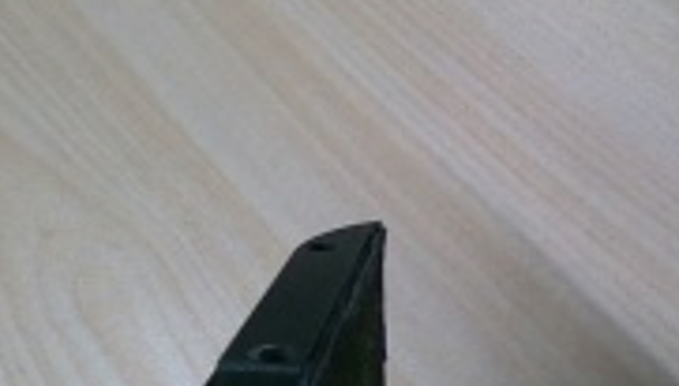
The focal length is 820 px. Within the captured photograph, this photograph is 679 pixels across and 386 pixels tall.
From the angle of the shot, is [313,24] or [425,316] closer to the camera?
[425,316]

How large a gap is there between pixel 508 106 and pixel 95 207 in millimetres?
90

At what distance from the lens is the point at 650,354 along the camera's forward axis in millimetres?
127

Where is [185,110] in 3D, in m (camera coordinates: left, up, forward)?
(0.032, 0.017, 0.184)

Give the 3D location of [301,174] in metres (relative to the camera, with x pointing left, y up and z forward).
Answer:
(0.007, 0.004, 0.167)

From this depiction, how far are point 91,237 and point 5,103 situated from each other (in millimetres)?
47

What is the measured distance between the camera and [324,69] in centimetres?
17.5

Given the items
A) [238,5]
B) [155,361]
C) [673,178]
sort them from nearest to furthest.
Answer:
1. [673,178]
2. [155,361]
3. [238,5]

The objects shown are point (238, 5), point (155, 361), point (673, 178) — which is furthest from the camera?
point (238, 5)

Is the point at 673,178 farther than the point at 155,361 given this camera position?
No

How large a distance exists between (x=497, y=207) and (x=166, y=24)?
0.092m

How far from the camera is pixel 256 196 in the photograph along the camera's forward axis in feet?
0.553

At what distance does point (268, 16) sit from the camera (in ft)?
0.610

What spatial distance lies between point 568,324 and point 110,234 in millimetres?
97

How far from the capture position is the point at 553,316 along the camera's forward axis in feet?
0.445

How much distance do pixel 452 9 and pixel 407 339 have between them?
0.226ft

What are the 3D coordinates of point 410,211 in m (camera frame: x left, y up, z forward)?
(-0.014, -0.004, 0.154)

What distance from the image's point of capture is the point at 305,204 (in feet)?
0.537

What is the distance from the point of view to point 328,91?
0.172 m

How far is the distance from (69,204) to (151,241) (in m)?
0.024

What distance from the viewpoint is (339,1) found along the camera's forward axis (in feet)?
0.591

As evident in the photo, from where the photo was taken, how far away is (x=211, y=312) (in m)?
0.162
